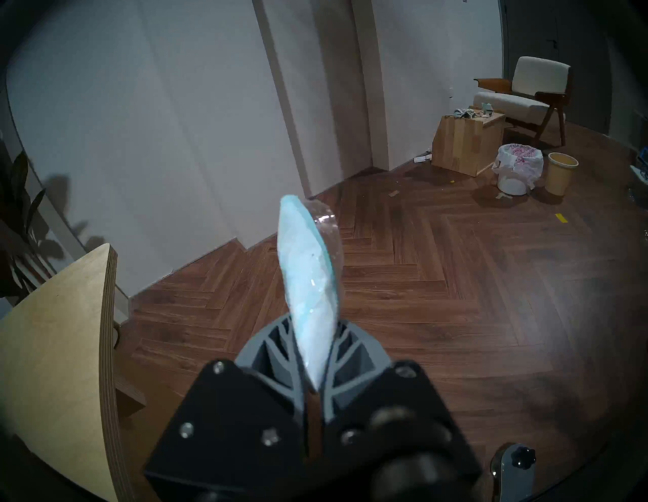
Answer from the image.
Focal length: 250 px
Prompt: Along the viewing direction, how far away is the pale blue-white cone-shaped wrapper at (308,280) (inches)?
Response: 3.7

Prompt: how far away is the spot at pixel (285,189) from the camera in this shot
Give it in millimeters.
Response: 1519

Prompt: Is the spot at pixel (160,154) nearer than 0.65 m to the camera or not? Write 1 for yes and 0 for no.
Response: 0

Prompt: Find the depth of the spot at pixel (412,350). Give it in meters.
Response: 0.848

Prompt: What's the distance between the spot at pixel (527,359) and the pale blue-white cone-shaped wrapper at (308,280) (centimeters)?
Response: 100.6

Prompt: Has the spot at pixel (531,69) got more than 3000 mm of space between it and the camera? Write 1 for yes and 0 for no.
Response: 0

